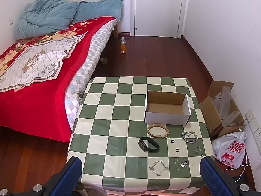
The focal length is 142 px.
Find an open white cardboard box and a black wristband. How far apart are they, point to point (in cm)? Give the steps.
Open white cardboard box: pixel (167, 107), depth ≈ 64.9 cm
Black wristband: pixel (148, 144), depth ≈ 53.1 cm
Gap across the image ≈ 17.4 cm
Depth gap = 64.9 - 53.1 = 11.8 cm
Straight-line distance = √(gap across the image² + depth gap²) = √(17.4² + 11.8²) = 21.0 cm
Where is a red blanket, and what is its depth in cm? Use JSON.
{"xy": [41, 107], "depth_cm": 62.7}
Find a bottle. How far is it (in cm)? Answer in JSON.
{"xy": [123, 45], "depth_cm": 178.9}
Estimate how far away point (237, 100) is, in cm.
102.6
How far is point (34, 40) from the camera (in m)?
1.306
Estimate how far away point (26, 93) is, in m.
0.617
